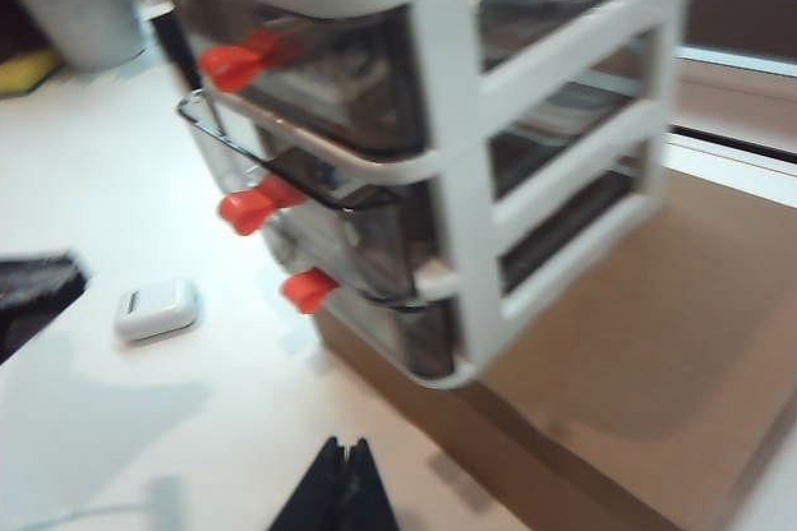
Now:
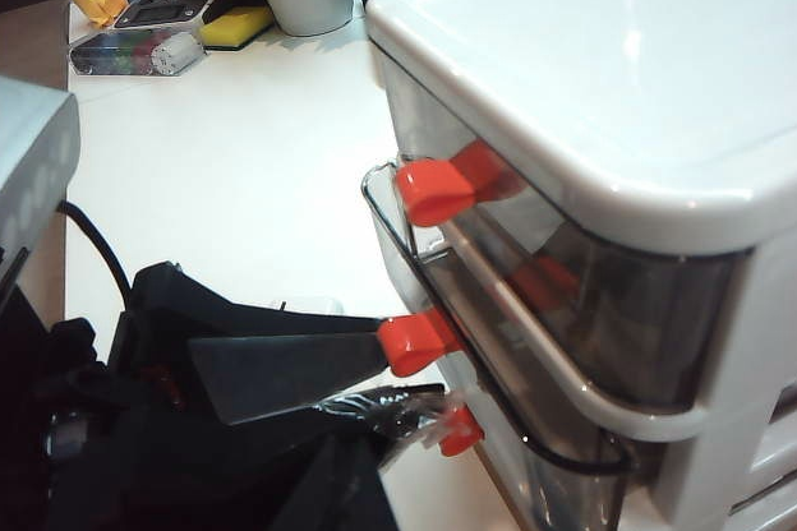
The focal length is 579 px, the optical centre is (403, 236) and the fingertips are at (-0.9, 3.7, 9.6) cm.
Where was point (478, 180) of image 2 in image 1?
[263, 47]
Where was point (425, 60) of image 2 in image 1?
out of view
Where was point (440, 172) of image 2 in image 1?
[235, 52]
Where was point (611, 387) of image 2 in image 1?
[375, 149]
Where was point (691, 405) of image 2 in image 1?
[427, 147]
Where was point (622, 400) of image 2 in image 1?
[385, 157]
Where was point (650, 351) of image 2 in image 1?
[386, 101]
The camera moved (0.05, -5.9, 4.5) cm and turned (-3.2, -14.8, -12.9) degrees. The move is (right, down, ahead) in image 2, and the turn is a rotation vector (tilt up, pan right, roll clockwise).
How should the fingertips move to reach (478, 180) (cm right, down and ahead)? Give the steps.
Match in image 1: (263, 47)
Lens distortion: small
Without the rotation = (263, 47) rotated by (3.2, 14.8, 12.9) degrees = (462, 5)
Shift in y = 5 - 180 = -175 px
Pixels from centre = 5 - 236 = -231 px
Depth = (focal length × move down - pixels from centre × move ahead) / shift = (579 × (-5.9) - (-231) × 4.5) / (-175) = (-3416.1 - (-1039.5)) / (-175) = -2376.6 / (-175) = 13.6 cm
Right of the camera = (x - centre x) × depth / focal length = (478 - 403) × 13.6 / 579 = 1.8 cm
Down from the camera = (y - centre y) × depth / focal length = (180 - 236) × 13.6 / 579 = -1.3 cm
Offset = (right, down, depth) - fingertips = (1.8, -1.3, 13.6) - (-0.9, 3.7, 9.6) = (2.7, -5.0, 4.0) cm
If I closed now, would that point be between the fingertips? no
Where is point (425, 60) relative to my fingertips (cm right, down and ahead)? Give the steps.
Match in image 1: out of view, so can't triangulate
Depth ≈ 13.6 cm
Right of the camera = (x - centre x) × depth / focal length = (425 - 403) × 13.6 / 579 = 0.5 cm
Down from the camera = (y - centre y) × depth / focal length = (60 - 236) × 13.6 / 579 = -4.1 cm
Offset = (right, down, depth) - fingertips = (0.5, -4.1, 13.6) - (-0.9, 3.7, 9.6) = (1.4, -7.8, 4.0) cm
If I closed now, would that point be between the fingertips? no
